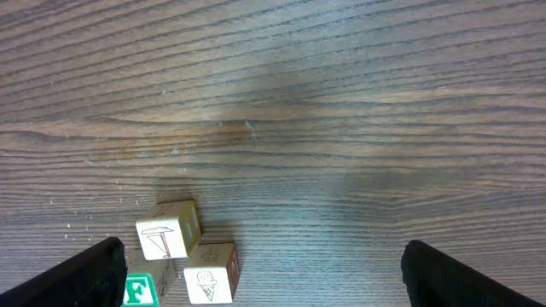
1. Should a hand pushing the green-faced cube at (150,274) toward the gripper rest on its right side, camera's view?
No.
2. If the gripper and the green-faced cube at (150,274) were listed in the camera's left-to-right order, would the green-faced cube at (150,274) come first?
Yes.
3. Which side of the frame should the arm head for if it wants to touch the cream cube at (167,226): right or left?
Left.
